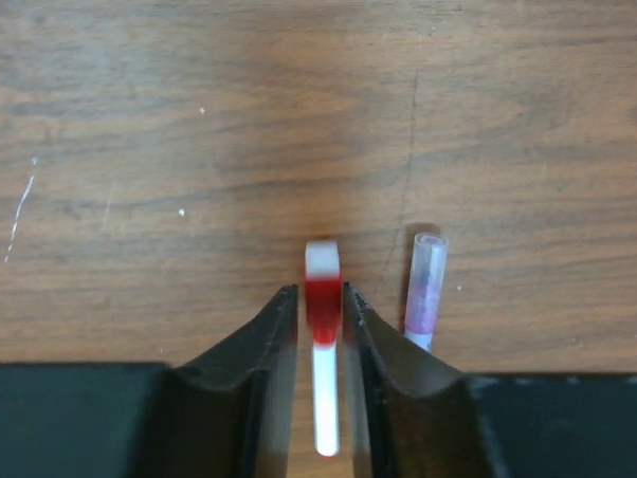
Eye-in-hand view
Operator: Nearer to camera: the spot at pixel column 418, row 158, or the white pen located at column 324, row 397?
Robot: From the camera's viewpoint, the closer of the spot at pixel column 418, row 158 and the white pen located at column 324, row 397 is the spot at pixel column 418, row 158.
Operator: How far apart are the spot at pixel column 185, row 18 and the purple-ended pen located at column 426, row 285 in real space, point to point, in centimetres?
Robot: A straight line from the spot at pixel column 185, row 18 to the purple-ended pen located at column 426, row 285 would be 12.2 centimetres long.
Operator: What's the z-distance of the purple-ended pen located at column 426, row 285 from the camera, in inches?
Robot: The purple-ended pen located at column 426, row 285 appears at a camera distance of 6.2 inches.
